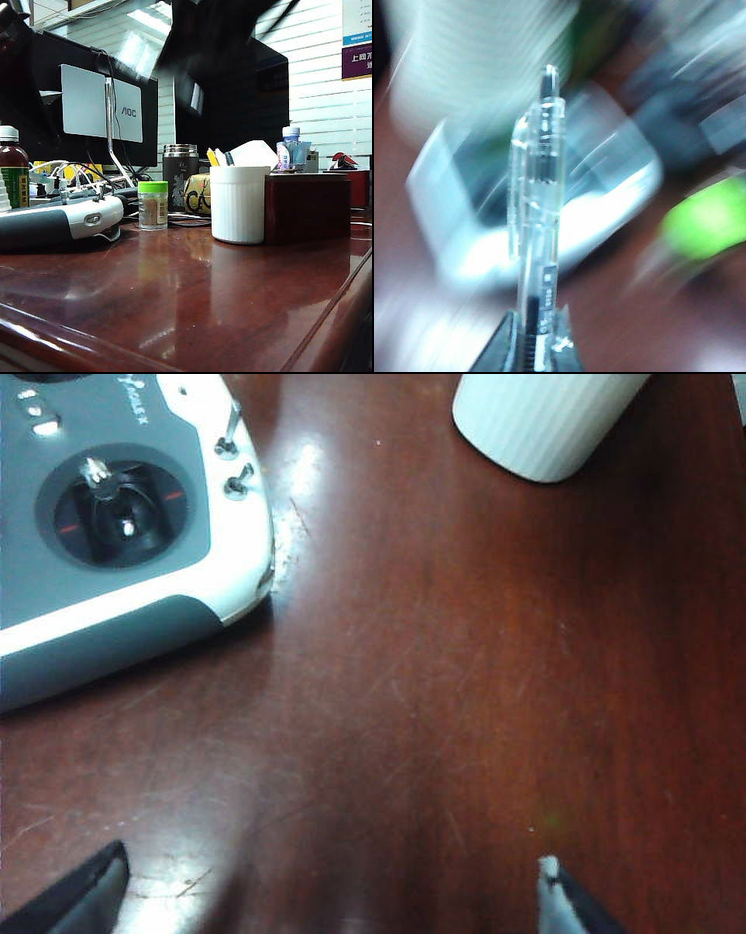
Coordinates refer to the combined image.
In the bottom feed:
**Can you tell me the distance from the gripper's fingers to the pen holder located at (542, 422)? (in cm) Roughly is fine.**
25 centimetres

